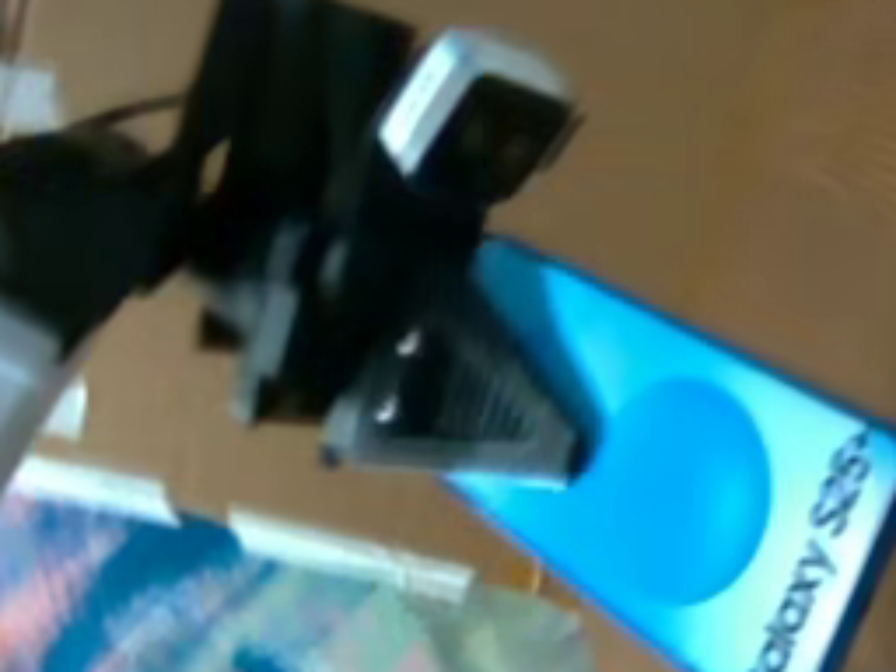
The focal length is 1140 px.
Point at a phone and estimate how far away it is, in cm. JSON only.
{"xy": [715, 530], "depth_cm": 26.6}
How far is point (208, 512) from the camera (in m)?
1.033
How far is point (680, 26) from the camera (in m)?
0.944
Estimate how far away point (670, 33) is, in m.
0.945
